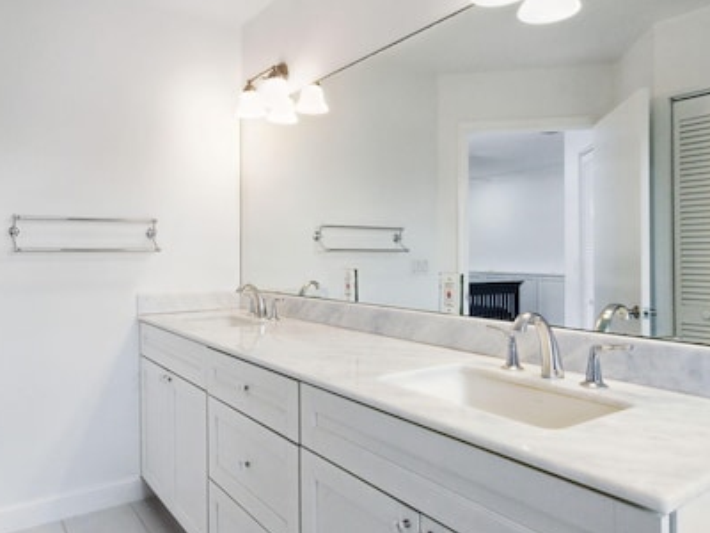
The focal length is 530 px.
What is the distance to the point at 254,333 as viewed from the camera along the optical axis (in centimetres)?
206

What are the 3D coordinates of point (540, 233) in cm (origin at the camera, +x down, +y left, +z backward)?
(-10, -53, -164)

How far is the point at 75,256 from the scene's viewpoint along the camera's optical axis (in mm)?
2291

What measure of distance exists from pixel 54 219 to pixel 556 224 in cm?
199

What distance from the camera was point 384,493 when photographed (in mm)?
1143

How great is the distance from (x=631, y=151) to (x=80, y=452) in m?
2.43

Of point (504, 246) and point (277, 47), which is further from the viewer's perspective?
point (277, 47)

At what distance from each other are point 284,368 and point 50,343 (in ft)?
4.69

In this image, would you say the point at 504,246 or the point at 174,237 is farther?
the point at 174,237

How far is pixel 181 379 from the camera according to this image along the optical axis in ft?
6.71

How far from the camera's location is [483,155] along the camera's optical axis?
175 cm

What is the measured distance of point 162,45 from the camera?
8.28 ft

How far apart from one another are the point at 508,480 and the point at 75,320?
2069mm

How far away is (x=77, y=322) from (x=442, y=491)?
6.34 feet

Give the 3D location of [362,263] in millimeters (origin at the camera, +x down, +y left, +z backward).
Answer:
(-15, -23, -2202)

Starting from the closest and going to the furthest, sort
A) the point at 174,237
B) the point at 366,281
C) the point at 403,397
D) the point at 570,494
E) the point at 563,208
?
the point at 570,494 → the point at 403,397 → the point at 563,208 → the point at 366,281 → the point at 174,237

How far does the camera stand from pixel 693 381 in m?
1.25

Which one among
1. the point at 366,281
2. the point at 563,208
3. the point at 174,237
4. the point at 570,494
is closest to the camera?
the point at 570,494

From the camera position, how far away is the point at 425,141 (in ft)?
6.36

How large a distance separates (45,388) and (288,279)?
3.93 feet

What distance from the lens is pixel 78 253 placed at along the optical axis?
230 cm

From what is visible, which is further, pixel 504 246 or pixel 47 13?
pixel 47 13

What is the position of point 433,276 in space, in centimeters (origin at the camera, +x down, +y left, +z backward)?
(3, -26, -188)
